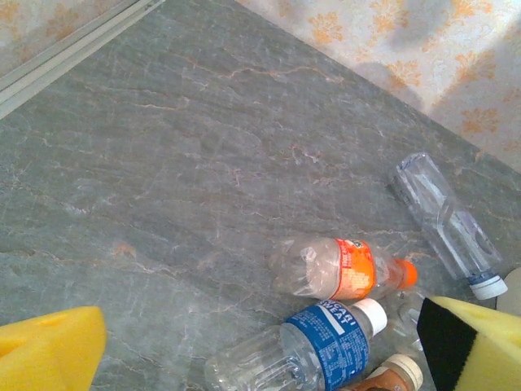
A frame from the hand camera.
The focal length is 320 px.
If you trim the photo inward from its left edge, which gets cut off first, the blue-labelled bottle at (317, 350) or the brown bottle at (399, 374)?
the blue-labelled bottle

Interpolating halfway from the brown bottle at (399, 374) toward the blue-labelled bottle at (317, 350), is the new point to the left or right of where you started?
left

